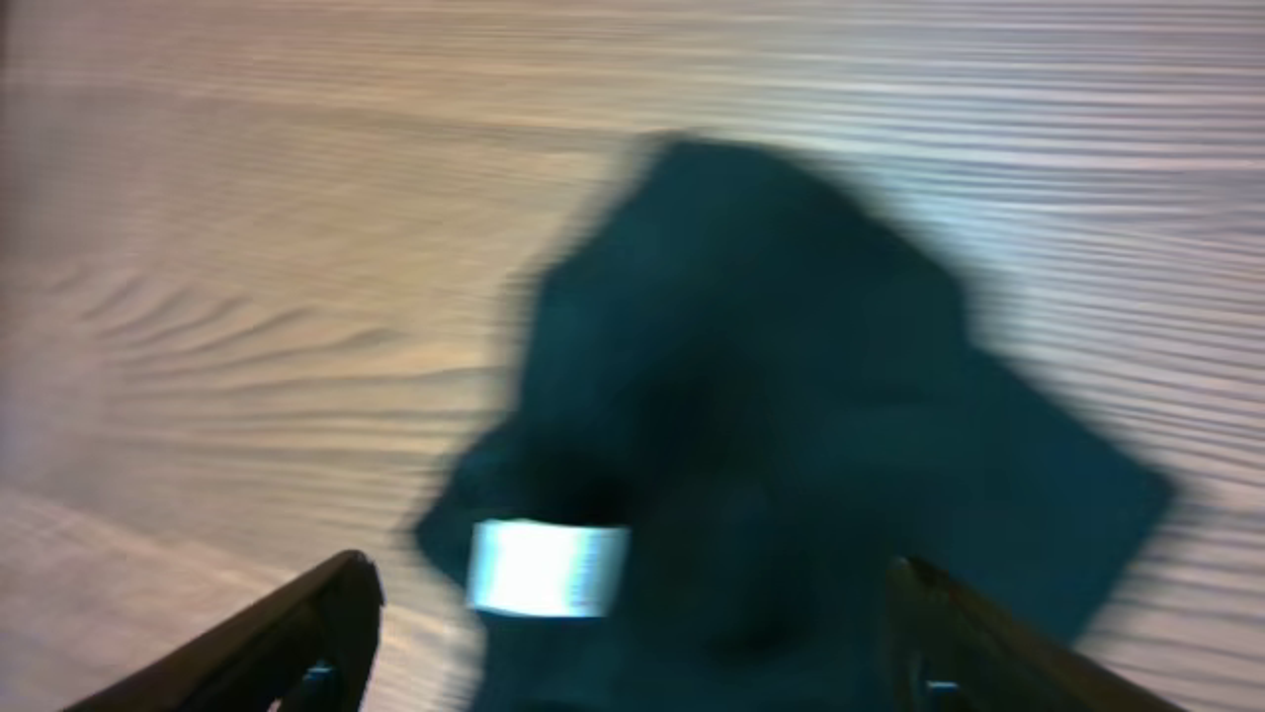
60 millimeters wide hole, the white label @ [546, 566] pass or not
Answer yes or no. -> yes
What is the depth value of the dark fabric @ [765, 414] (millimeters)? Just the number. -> 239
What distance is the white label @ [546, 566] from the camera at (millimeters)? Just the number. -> 258
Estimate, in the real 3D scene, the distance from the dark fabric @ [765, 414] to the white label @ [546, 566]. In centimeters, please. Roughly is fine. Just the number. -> 11
